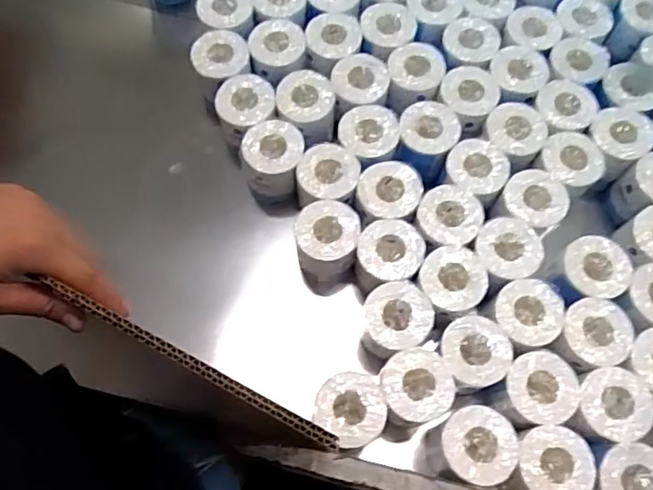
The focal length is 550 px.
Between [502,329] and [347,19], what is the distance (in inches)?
23.56

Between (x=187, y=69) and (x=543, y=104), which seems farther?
(x=187, y=69)

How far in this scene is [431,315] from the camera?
30.46 inches

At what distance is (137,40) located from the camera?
1147mm

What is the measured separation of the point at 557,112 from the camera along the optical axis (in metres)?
0.913

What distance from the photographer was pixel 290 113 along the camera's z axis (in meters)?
0.909

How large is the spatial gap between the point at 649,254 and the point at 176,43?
3.087ft

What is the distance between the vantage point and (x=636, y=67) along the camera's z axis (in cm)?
97.0

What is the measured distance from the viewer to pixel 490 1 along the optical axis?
3.301 ft

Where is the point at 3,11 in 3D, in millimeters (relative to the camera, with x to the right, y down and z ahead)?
(-712, -516, 1214)

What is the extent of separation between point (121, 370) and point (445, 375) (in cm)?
41.5

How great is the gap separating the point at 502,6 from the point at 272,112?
0.476m

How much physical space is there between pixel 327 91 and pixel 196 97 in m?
0.271

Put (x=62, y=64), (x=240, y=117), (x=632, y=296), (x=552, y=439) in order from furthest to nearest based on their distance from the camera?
1. (x=62, y=64)
2. (x=240, y=117)
3. (x=632, y=296)
4. (x=552, y=439)

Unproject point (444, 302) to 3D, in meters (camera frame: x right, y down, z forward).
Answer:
(0.170, 0.083, 0.792)

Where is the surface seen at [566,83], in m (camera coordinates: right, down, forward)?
(0.408, -0.275, 0.934)

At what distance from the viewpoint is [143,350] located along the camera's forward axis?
2.230ft

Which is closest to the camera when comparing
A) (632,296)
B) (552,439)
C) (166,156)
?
(552,439)

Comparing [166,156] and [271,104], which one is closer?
[271,104]

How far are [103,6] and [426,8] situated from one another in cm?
67.7

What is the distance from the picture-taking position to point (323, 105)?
90.9 centimetres

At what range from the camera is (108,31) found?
3.870 ft

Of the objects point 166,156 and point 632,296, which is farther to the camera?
point 166,156
